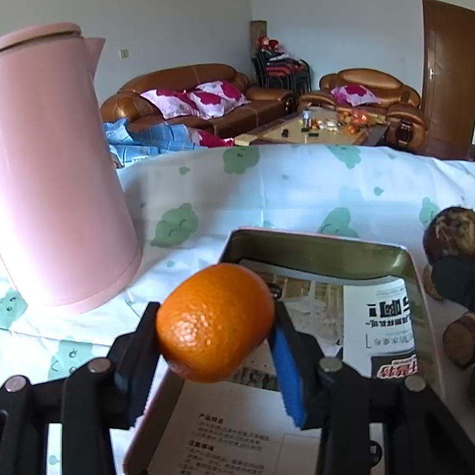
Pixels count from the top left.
Depth-wise, which is further back, the orange at 217,315 or the pink kettle at 18,107? The pink kettle
Could you work out the distance between the pink kettle at 18,107 and the orange at 217,315? Roughly 0.184 m
Jaw opening for the orange at 217,315? Roughly 0.046 m
